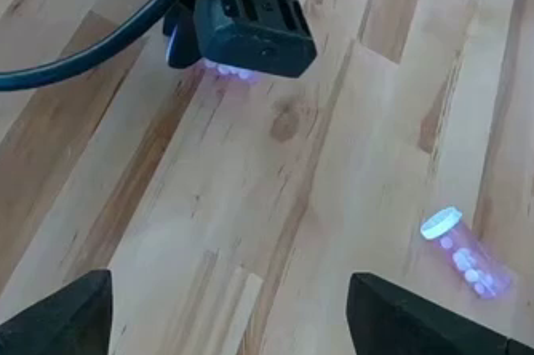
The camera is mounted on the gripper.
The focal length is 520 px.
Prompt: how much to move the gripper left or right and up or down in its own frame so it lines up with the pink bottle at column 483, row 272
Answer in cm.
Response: right: 18.5 centimeters / down: 10.5 centimeters

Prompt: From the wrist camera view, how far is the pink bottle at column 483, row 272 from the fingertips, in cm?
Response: 30.2 centimeters

